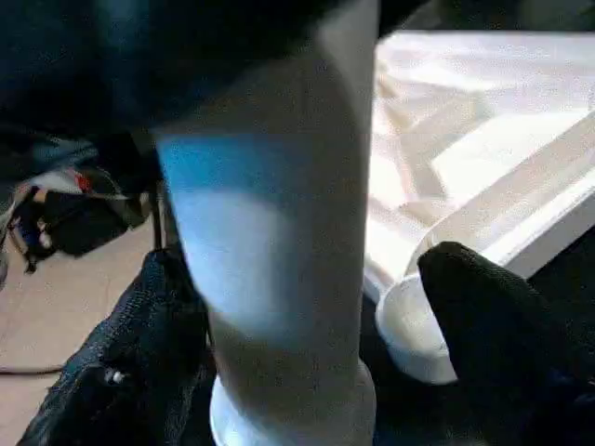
* **viewer distance to point (437,161):** 35.8 cm
